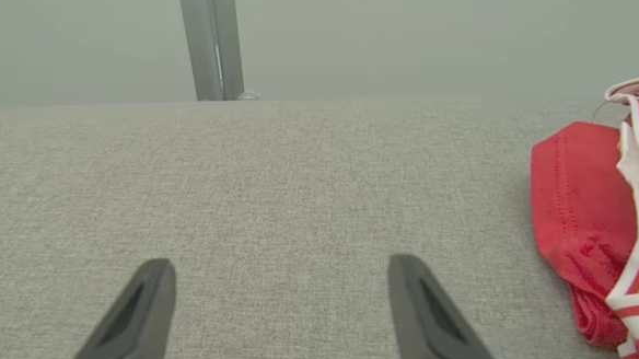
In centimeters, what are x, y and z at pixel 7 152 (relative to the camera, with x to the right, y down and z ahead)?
(-22.5, -2.0, 37.5)

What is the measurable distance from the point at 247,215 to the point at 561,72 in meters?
0.621

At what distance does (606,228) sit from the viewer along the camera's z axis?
257 mm

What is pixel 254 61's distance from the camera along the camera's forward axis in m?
0.787

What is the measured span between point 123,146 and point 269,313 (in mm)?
202

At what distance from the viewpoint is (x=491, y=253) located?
26.9 cm

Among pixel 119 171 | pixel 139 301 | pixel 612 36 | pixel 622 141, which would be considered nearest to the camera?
pixel 139 301

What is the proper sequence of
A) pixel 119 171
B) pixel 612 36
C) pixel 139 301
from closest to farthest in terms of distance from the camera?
pixel 139 301
pixel 119 171
pixel 612 36

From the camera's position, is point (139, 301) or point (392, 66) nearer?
point (139, 301)

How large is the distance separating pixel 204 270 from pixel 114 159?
142 mm

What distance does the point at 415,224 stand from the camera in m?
0.288

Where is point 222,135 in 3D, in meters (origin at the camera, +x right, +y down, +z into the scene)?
(-0.069, -0.031, 0.390)

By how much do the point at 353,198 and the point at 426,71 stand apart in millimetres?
516

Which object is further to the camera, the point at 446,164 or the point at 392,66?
the point at 392,66

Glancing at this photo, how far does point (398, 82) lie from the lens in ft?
2.595

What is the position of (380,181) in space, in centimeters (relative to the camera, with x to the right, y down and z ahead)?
(3.6, 0.2, 32.6)

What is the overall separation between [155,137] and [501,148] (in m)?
0.236

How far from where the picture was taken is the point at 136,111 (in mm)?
452

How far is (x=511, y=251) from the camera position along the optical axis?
271 mm

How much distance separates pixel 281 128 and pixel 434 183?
128mm

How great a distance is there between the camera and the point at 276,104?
1.499ft

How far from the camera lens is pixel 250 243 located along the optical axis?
0.901 feet

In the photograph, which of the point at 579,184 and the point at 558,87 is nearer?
the point at 579,184
